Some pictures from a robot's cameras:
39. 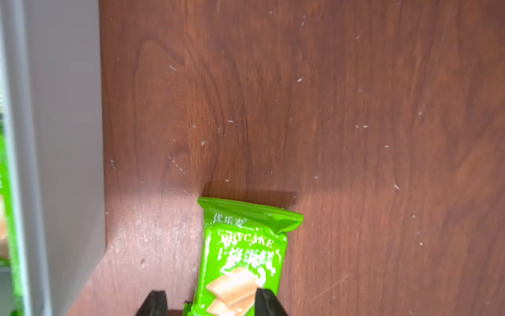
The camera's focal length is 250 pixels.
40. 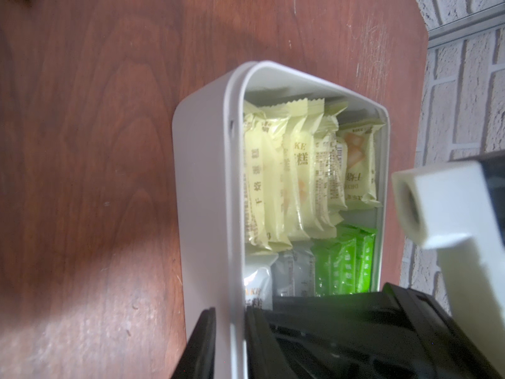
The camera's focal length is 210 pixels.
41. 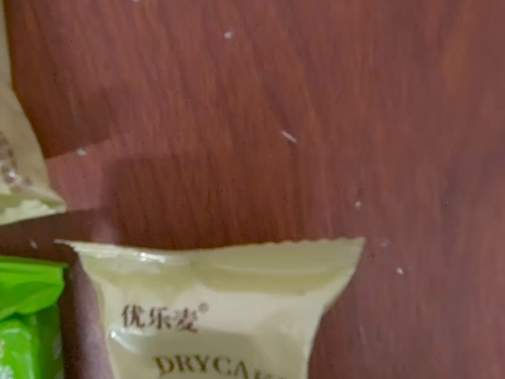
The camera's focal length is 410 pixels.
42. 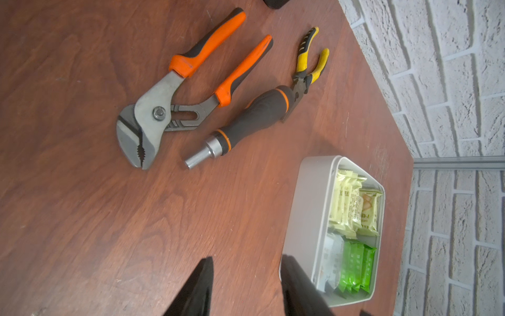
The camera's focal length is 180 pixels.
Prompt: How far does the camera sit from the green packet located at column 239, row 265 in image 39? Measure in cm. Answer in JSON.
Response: {"value_cm": 12.8}

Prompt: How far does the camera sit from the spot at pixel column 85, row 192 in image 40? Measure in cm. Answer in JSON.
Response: {"value_cm": 9.5}

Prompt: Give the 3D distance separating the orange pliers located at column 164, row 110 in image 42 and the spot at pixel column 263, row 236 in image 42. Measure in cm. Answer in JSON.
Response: {"value_cm": 18.5}

